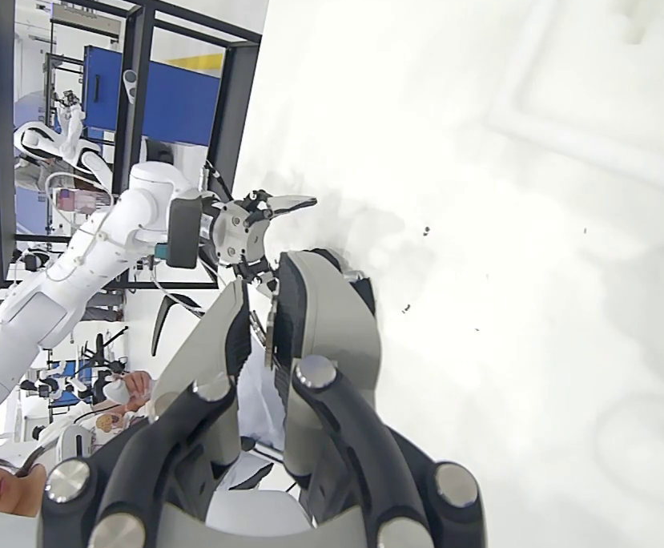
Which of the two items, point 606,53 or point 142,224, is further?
point 142,224

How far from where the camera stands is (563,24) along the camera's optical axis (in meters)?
0.270

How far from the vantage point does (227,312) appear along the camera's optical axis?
0.108m

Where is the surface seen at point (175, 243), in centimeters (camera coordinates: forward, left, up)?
(36.0, 15.7, 3.0)

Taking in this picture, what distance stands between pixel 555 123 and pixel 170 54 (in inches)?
154.64

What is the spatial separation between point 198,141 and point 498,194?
7.652 feet

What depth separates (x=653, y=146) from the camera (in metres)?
0.234

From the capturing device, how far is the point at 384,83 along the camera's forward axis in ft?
1.479

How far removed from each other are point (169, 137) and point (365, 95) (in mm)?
2075

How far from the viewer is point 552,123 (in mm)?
275

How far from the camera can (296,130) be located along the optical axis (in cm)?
59.2

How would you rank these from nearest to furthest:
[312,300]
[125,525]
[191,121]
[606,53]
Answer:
[125,525], [312,300], [606,53], [191,121]

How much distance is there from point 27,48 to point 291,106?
256.65 inches

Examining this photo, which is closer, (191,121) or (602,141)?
(602,141)

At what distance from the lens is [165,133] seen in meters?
2.153

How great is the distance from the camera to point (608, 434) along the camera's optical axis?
0.278 m

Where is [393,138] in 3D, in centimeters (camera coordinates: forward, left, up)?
(44.0, -6.5, 15.1)
